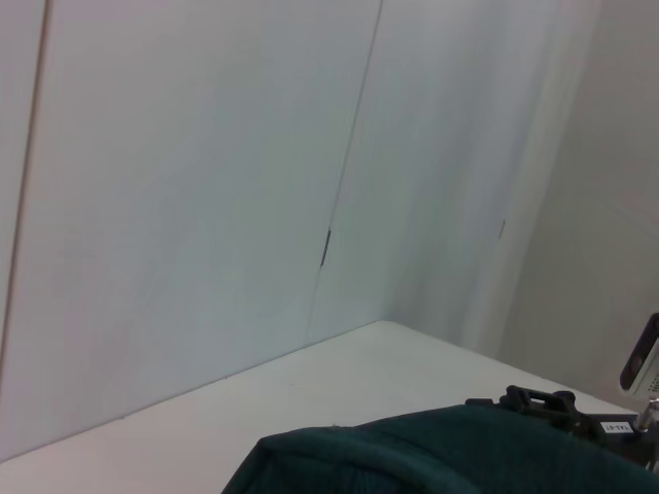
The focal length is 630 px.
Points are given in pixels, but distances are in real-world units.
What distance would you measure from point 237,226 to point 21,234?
0.659 feet

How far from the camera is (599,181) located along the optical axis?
1494 mm

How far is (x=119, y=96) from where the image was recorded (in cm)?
39.9

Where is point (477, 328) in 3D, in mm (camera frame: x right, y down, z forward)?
(338, 173, 1375)

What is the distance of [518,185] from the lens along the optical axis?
129.8 centimetres

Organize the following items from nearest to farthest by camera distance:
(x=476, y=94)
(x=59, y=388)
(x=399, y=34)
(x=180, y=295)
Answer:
(x=59, y=388) < (x=180, y=295) < (x=399, y=34) < (x=476, y=94)

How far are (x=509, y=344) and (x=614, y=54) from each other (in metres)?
0.74

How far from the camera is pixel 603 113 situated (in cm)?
148.0

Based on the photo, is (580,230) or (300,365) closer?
(300,365)

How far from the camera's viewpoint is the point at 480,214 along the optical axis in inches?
44.43

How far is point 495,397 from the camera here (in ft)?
2.47

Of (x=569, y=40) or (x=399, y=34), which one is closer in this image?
(x=399, y=34)

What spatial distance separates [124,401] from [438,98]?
1.779 feet

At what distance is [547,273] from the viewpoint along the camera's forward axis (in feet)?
5.15

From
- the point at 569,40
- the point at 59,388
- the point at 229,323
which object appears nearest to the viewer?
the point at 59,388

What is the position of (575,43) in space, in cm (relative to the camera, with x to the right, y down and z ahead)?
(53.3, -43.6, 133.8)

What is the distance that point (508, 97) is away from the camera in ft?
3.46

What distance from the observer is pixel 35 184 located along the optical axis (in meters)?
0.37

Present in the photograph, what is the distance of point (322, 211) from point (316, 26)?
189mm

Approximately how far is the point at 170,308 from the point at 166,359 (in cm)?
4.8

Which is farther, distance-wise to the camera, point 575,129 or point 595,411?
point 575,129

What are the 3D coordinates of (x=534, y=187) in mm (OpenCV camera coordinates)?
(479, -141, 1426)

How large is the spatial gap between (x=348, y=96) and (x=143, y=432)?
367 mm
